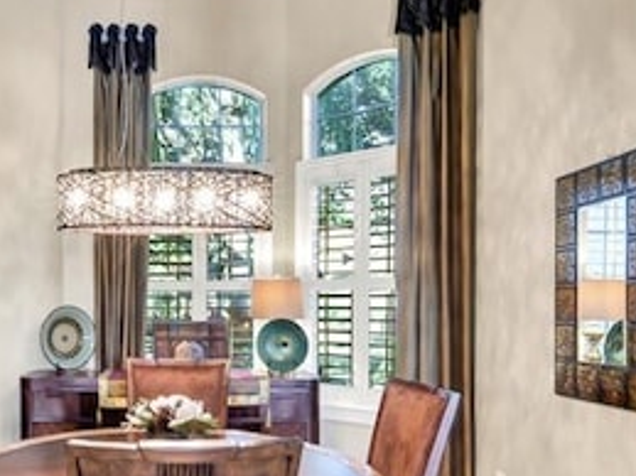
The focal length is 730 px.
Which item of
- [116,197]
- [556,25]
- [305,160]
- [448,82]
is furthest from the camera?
[305,160]

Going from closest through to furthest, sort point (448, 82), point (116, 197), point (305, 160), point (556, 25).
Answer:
point (116, 197) < point (556, 25) < point (448, 82) < point (305, 160)

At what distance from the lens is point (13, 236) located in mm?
4175

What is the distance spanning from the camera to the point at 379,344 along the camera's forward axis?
14.9ft

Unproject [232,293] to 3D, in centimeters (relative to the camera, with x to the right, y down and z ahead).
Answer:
(-59, 37, 478)

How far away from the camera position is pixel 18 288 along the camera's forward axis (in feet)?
13.7

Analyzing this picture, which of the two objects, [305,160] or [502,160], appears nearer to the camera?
[502,160]

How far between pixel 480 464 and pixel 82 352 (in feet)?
7.48

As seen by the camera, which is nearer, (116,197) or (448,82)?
(116,197)

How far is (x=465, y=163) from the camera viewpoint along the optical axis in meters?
3.94

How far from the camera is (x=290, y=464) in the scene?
1.41 meters

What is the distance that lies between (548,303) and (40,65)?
10.5ft

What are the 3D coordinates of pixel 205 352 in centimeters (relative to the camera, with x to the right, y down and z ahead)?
(-70, 70, 436)

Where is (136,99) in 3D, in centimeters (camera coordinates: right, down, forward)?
(-117, -87, 456)

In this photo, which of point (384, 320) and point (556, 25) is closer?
point (556, 25)

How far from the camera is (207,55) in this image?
4.80 m

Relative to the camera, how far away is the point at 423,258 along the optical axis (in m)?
4.02

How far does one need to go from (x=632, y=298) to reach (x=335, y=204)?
7.51 feet

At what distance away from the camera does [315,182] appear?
189 inches

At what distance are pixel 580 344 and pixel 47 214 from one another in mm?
3059

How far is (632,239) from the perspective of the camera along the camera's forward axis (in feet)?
8.99

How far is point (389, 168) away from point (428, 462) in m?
2.50

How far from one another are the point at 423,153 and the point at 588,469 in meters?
1.82
